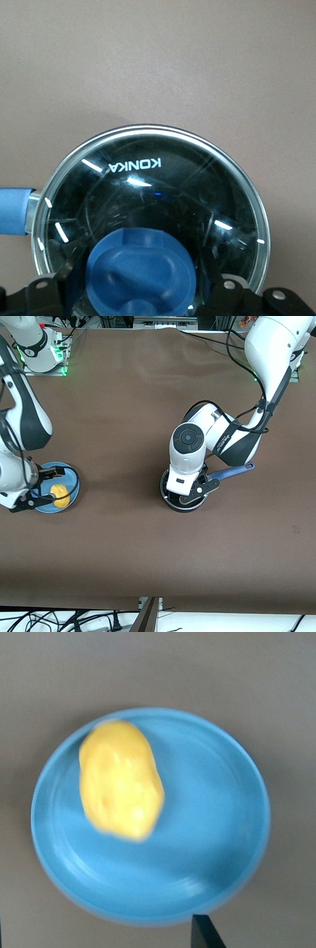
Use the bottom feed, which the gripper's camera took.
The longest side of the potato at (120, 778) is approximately 8.4 centimeters.
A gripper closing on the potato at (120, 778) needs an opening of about 5.8 centimeters.
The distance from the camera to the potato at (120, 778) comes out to 22.2 centimeters.
